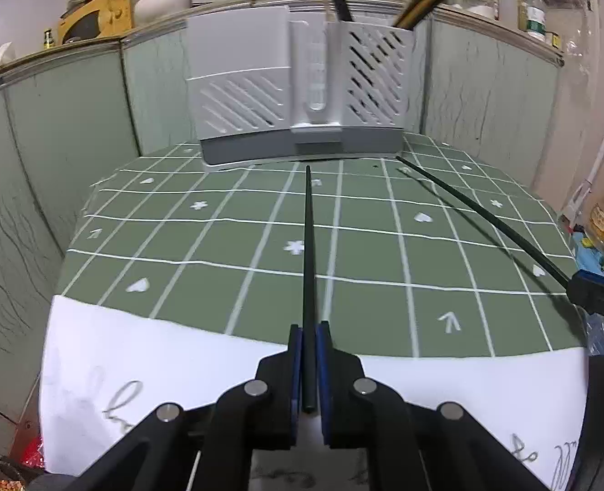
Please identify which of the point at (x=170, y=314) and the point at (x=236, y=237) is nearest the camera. The point at (x=170, y=314).
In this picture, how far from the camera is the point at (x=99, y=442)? ~8.0 centimeters.
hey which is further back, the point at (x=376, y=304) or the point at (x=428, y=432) The point at (x=376, y=304).
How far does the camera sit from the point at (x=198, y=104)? ~24.7 centimeters.
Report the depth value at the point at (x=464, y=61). ~51.1 centimeters.
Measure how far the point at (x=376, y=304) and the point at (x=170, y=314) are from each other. ~11.7 centimeters.
